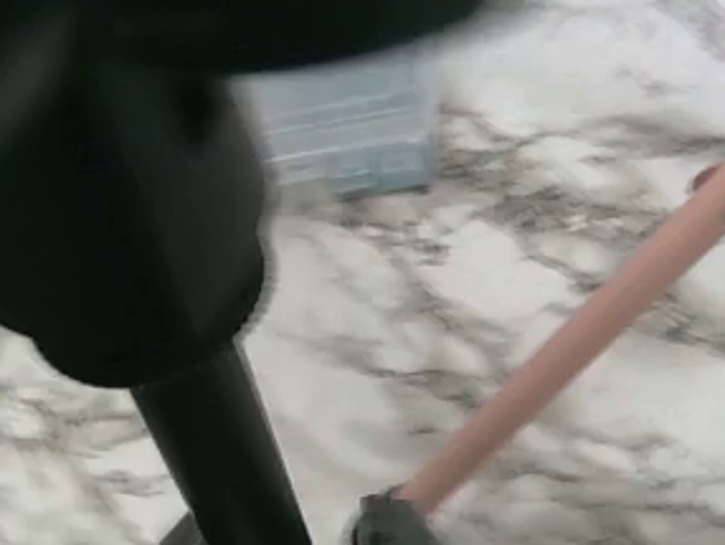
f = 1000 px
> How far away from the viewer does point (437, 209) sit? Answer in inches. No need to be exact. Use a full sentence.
Looking through the camera, point (437, 209) is about 17 in away.
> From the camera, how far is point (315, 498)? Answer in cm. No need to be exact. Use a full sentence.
Along the camera's viewing axis, point (315, 498) is 34 cm out.
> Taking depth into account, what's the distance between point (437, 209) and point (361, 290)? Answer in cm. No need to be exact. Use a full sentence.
distance from point (437, 209) to point (361, 290) is roughly 5 cm
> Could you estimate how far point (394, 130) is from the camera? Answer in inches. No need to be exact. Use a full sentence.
The camera is separated from point (394, 130) by 17 in.
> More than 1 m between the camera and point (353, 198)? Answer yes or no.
No
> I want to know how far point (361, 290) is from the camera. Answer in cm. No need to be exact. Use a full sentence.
Relative to the camera, point (361, 290) sits at a depth of 40 cm.
